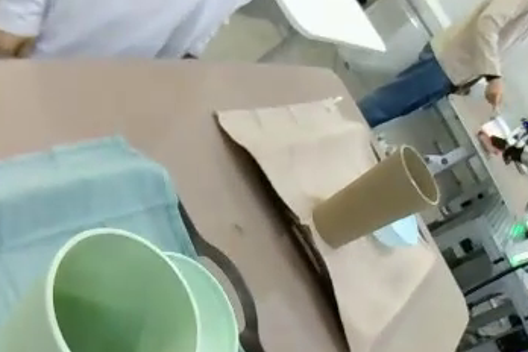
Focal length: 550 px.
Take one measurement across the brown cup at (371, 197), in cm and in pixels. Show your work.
Real span ≈ 7.5 cm
Endpoints: (361, 177), (386, 226)
Span in pixels = sqrt((386 - 361)^2 + (226 - 177)^2) = 55 px
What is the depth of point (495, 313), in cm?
278.8
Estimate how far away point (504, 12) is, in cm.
223.3
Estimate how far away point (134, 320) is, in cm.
30.1
